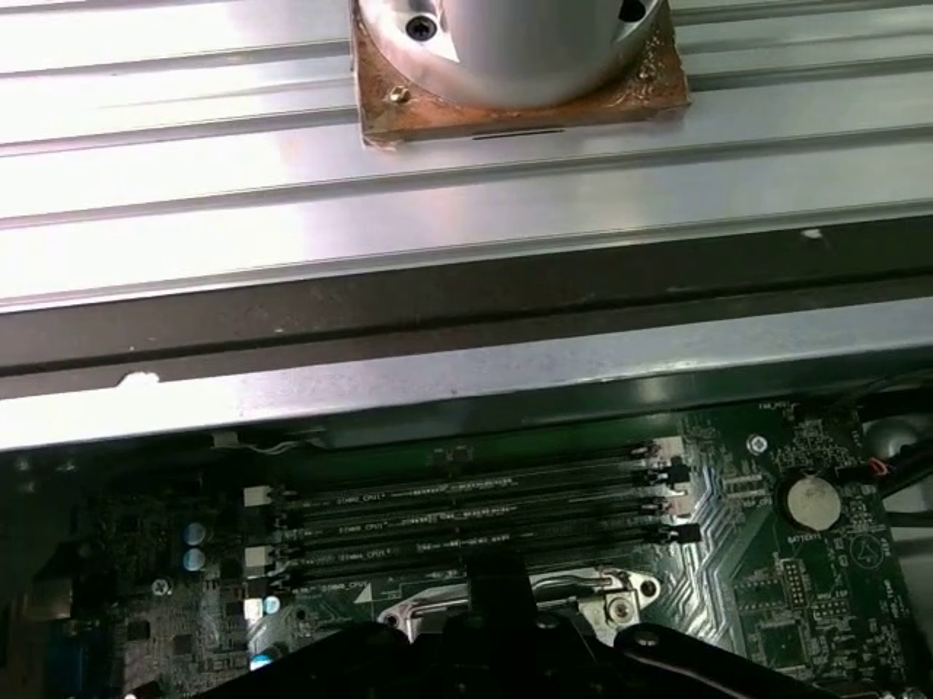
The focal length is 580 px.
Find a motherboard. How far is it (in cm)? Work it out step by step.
Location: (723, 524)
Opposite edges: (82, 551), (891, 548)
Size in the image = sqrt((891 - 82)^2 + (551 - 548)^2) = 809 px
Physical size: about 29.9 cm
Distance from the camera = focal length * physical size / size in the image = 580 * 29.9 / 809 = 21.4 cm
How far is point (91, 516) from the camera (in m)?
0.214
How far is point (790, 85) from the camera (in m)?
0.287
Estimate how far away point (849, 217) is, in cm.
26.9
